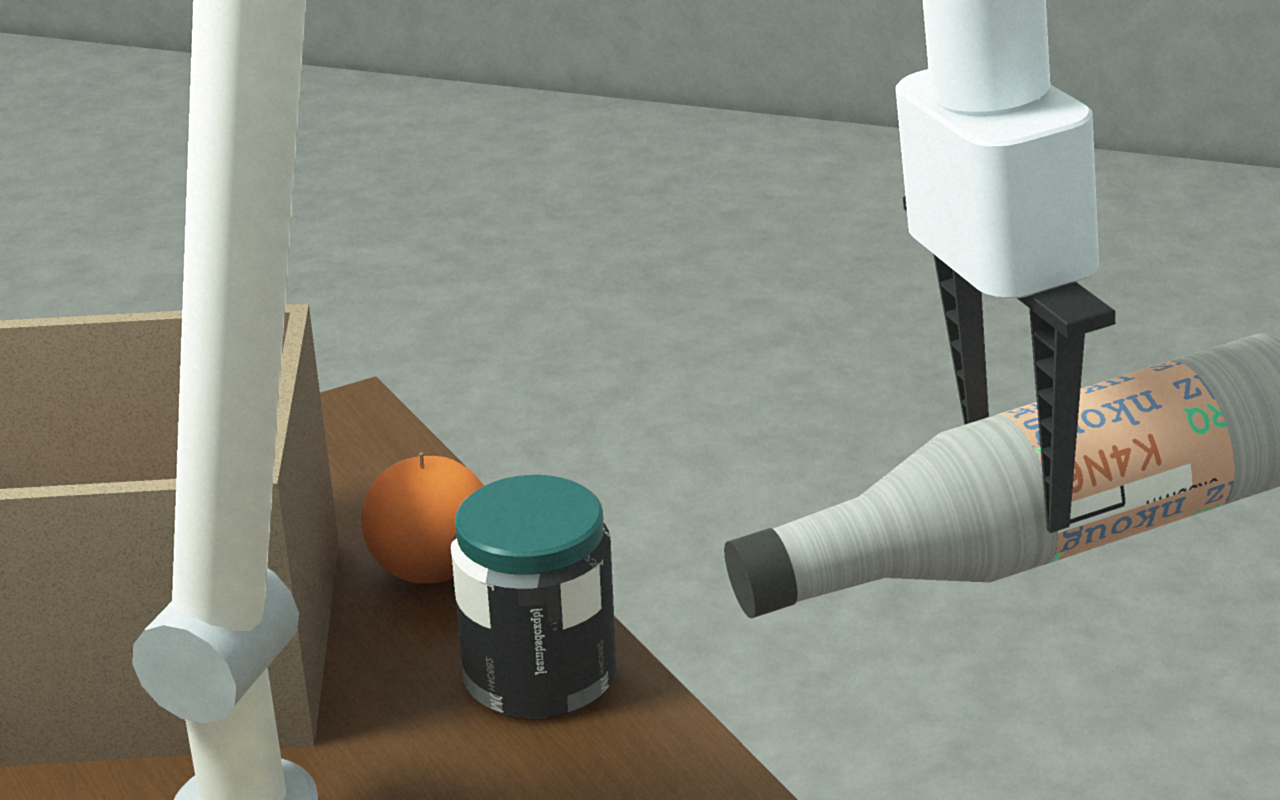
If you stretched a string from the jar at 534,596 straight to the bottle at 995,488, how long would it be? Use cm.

38.8

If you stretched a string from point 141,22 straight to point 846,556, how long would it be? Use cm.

423.2

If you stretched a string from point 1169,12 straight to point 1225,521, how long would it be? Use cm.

134.7

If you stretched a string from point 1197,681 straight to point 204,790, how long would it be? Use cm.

182.3

